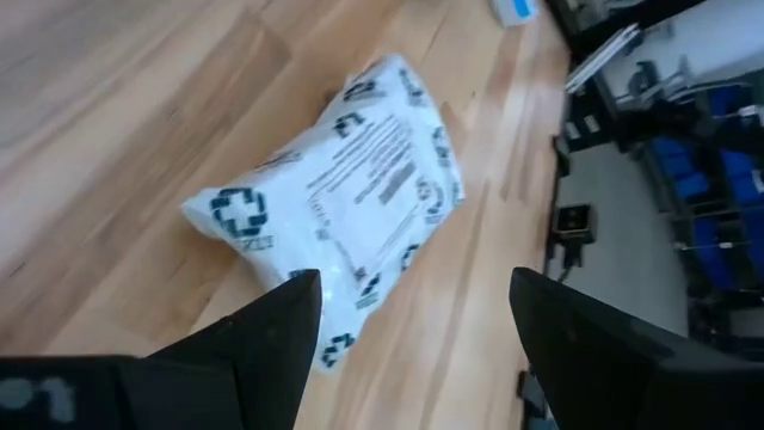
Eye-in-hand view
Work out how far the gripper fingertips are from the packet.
Around 3.9 inches
